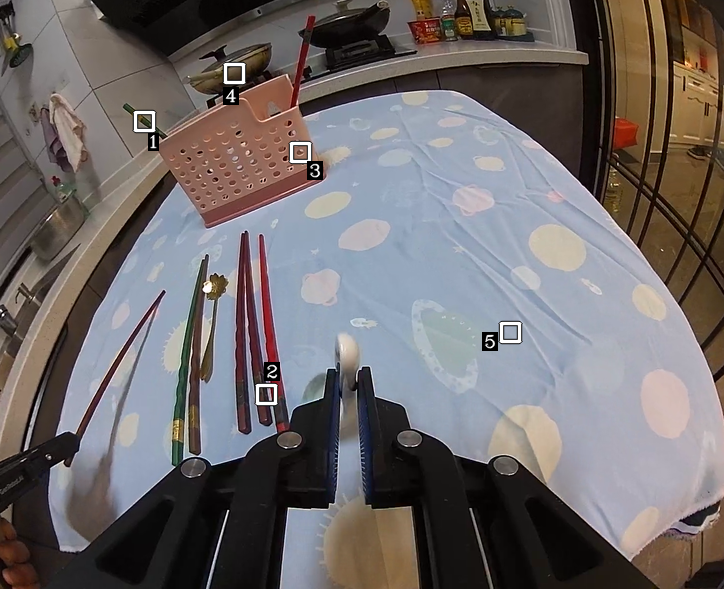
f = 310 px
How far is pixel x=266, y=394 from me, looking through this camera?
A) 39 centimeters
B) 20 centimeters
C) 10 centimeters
B
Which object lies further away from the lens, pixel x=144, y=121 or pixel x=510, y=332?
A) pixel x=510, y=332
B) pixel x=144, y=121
B
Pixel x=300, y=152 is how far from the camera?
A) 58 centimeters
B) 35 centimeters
B
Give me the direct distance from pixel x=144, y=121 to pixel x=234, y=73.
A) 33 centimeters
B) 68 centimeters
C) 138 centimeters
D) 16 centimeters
B
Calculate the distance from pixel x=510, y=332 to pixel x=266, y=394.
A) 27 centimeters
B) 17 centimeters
B
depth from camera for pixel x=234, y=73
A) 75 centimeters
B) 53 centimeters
A
